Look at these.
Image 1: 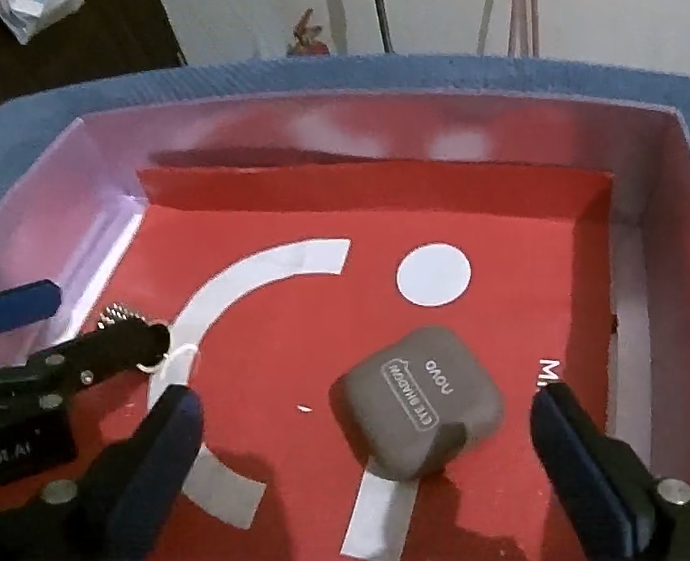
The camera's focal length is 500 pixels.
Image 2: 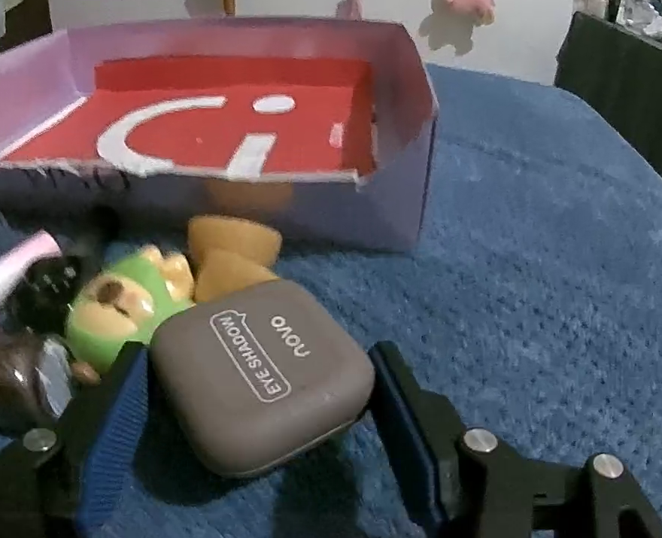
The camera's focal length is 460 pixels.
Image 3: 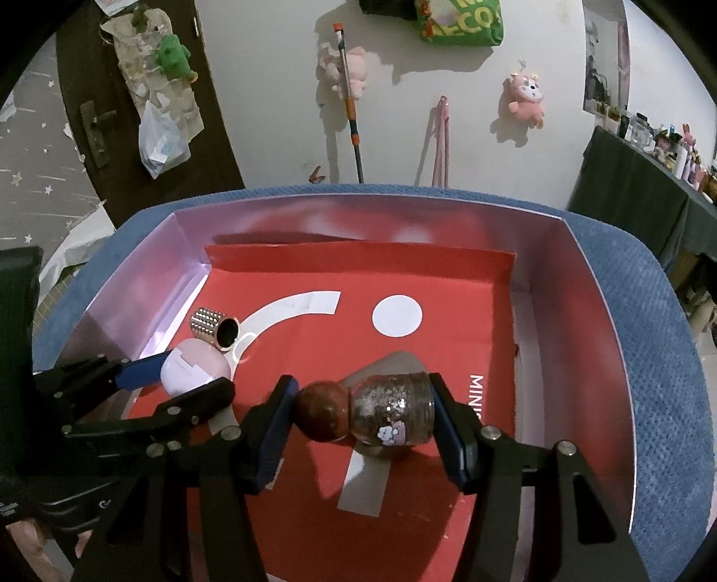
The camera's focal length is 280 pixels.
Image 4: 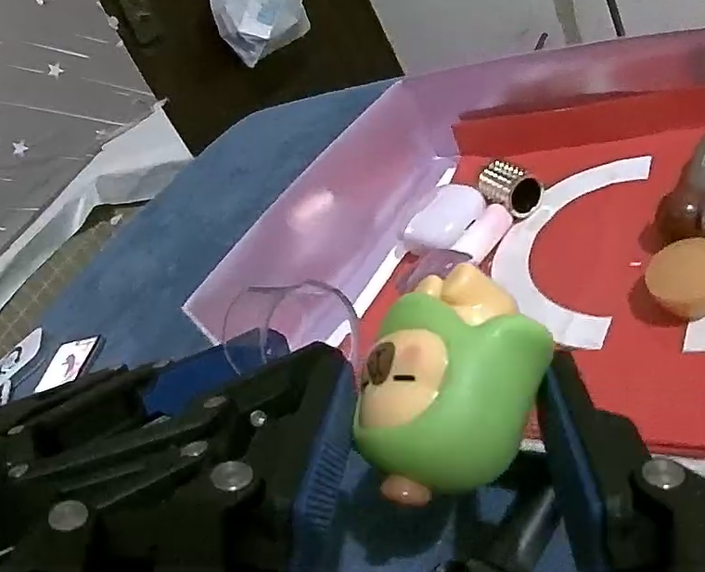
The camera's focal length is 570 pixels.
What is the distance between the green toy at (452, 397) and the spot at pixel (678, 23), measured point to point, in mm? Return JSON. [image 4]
{"answer_mm": 1457}
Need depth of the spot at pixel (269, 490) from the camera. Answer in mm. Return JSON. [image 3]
{"answer_mm": 117}
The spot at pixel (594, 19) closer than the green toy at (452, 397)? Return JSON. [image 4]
{"answer": false}
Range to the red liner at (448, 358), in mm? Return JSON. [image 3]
{"answer_mm": 153}
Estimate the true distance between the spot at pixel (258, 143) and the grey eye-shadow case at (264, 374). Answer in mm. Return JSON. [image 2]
{"answer_mm": 213}
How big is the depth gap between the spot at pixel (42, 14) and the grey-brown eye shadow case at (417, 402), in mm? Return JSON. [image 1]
{"answer_mm": 604}
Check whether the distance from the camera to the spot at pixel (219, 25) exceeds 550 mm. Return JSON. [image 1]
{"answer": true}
